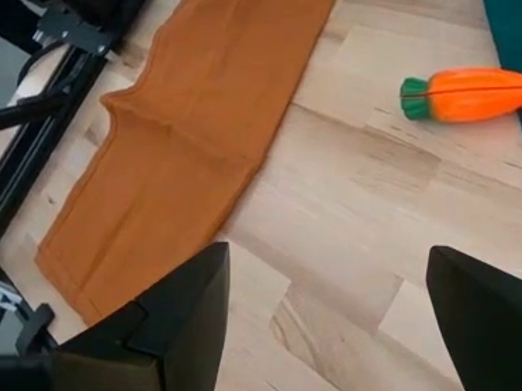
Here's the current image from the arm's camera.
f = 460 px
fingertip-to-carrot located at (474,96) lateral offset ... Right 122 millimetres.
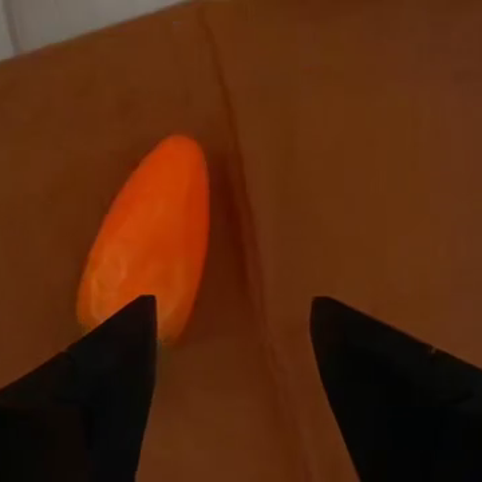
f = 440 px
fingertip-to-small orange toy carrot located at (143,241) lateral offset ... Left 28 millimetres.
